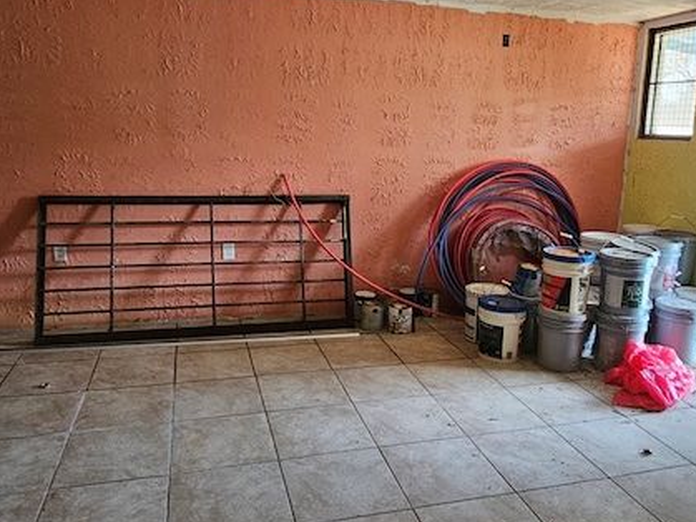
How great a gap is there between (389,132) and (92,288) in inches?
93.4

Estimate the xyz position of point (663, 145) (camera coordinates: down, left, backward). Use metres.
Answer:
(-0.92, -2.50, -4.65)

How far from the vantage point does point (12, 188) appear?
3.97 meters

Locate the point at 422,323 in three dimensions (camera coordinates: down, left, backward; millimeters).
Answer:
(466, -573, -4611)

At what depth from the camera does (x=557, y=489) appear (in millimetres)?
2564

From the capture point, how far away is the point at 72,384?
3.46 meters

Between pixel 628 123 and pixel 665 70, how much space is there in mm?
500

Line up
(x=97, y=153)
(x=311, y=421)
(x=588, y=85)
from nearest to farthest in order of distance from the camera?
1. (x=311, y=421)
2. (x=97, y=153)
3. (x=588, y=85)

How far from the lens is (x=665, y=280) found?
13.3 feet

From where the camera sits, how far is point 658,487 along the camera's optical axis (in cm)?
259

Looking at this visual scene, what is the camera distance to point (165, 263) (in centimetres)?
430

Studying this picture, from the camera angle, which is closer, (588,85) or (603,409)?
(603,409)

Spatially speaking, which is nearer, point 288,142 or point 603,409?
point 603,409

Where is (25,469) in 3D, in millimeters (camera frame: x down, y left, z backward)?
(869, 1350, -2656)

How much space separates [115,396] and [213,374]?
54 cm

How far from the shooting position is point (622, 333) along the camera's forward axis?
12.1 feet

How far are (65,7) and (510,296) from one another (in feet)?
11.2

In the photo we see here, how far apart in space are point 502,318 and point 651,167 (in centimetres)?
206

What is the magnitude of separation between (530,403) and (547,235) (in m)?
1.84

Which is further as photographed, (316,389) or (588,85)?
(588,85)

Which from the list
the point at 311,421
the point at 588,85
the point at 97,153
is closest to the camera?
the point at 311,421

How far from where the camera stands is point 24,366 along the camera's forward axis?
3.67m

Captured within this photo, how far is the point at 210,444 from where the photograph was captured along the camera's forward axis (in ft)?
9.39
